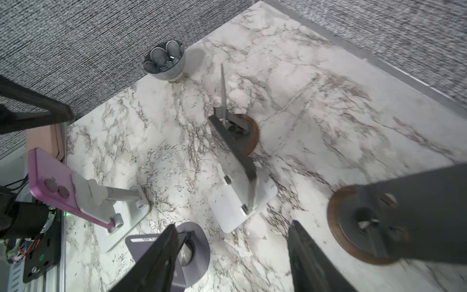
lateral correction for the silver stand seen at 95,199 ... left
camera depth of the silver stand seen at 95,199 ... 24 cm
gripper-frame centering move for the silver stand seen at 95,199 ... 19 cm left, 9 cm down
